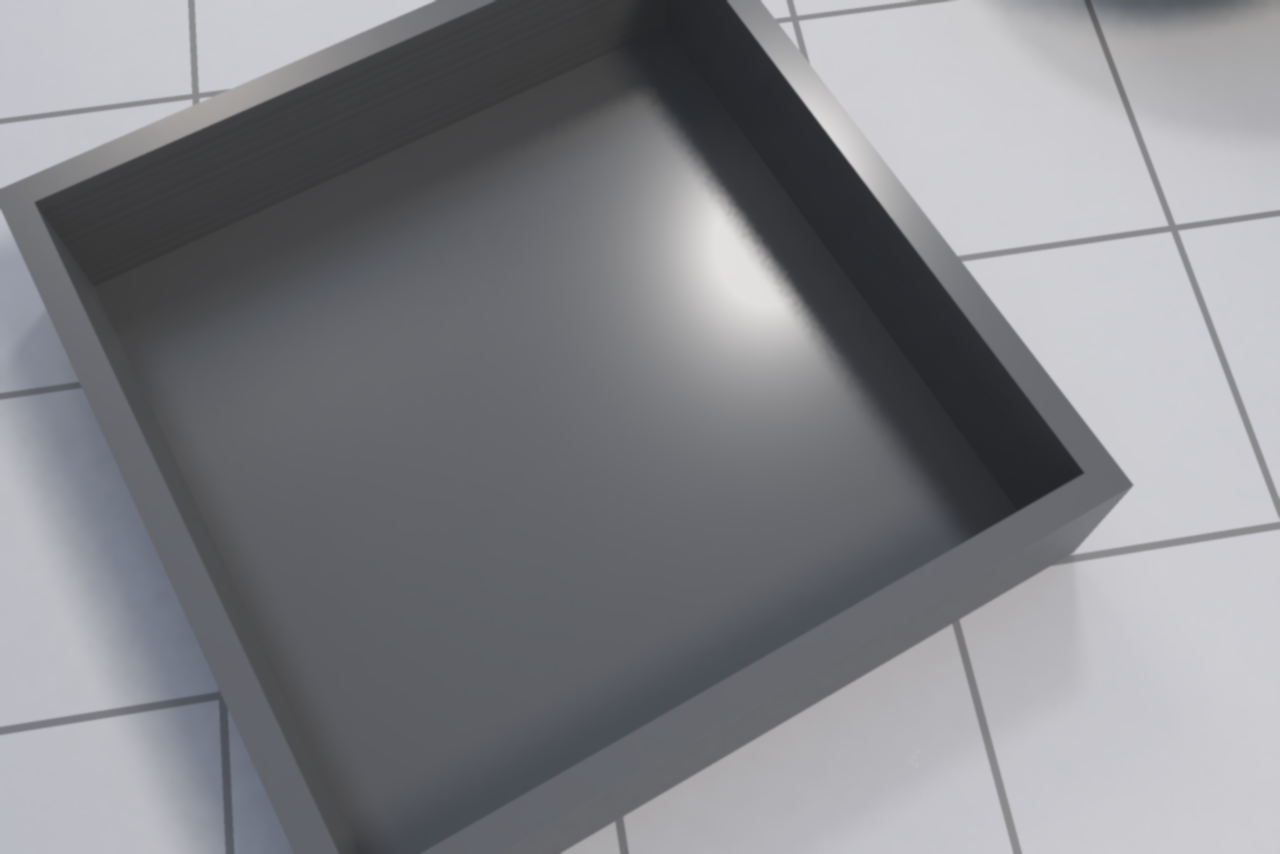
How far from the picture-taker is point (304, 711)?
0.669ft

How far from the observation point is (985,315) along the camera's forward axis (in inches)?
7.97

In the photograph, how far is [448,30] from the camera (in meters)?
0.226

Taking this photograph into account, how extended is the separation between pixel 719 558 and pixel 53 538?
104 millimetres

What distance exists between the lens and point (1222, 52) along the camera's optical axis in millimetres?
258

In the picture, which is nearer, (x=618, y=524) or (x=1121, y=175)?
(x=618, y=524)

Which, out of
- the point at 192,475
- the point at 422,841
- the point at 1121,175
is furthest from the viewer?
the point at 1121,175

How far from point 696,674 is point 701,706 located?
2.8 cm

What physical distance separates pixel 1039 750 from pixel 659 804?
0.186 feet

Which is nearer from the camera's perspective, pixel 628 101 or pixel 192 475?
pixel 192 475

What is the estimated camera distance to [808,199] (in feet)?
0.768

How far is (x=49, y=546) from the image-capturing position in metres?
0.217

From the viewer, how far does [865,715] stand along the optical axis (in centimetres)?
20.7

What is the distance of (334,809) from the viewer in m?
0.190

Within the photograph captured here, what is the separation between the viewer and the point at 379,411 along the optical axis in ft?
0.734

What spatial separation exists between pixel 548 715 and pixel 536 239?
0.081 meters

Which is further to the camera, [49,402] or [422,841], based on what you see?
[49,402]

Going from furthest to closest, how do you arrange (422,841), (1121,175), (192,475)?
(1121,175)
(192,475)
(422,841)

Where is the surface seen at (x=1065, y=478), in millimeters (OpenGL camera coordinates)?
(61, -7, -198)

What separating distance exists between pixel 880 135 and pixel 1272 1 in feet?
0.271

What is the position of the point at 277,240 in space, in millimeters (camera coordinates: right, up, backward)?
(-62, 32, -237)

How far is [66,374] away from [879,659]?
139 millimetres

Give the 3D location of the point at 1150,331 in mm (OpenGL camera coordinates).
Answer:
(86, 16, -234)
